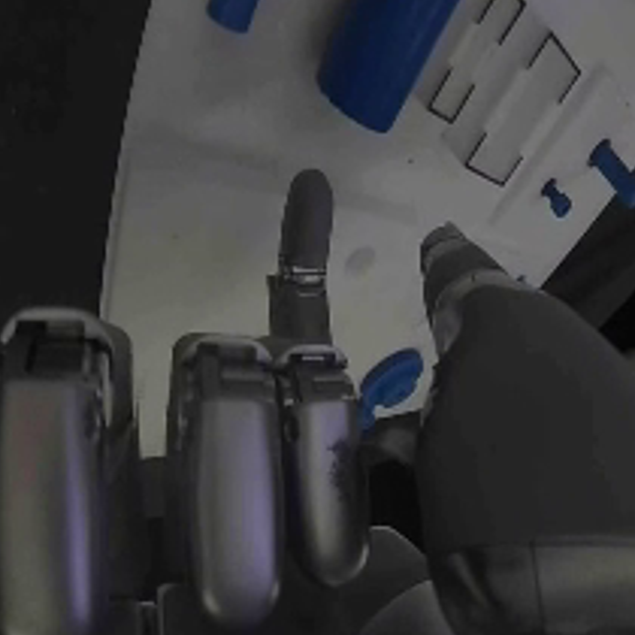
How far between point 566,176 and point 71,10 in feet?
0.969

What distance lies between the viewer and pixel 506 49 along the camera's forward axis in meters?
0.151

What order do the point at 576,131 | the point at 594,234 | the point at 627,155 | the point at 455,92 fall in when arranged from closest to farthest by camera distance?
the point at 455,92 → the point at 576,131 → the point at 627,155 → the point at 594,234

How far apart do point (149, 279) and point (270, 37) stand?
95 mm

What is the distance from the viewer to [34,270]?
6.10 inches

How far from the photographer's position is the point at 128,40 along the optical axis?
0.115 meters

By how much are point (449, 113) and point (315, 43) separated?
67 mm

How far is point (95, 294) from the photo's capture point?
0.593ft

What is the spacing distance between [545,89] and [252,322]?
0.589ft

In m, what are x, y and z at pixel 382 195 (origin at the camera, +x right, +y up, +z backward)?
(0.034, 0.051, -0.206)

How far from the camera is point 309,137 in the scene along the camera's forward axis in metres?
0.167

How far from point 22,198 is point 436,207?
8.18 inches

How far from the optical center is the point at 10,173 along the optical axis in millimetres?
124

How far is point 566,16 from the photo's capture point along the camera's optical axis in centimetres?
16.2

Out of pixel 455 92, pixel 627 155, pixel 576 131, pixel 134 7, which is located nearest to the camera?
pixel 134 7

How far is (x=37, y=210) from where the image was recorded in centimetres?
13.9

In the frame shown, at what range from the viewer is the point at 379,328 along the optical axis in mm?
288

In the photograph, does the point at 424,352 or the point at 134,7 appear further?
the point at 424,352

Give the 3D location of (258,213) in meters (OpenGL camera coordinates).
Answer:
(-0.025, 0.035, -0.171)

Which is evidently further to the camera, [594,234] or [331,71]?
[594,234]

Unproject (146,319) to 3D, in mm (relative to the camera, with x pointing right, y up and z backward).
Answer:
(-81, -1, -185)

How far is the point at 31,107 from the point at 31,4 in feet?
0.096

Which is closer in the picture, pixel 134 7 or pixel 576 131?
pixel 134 7
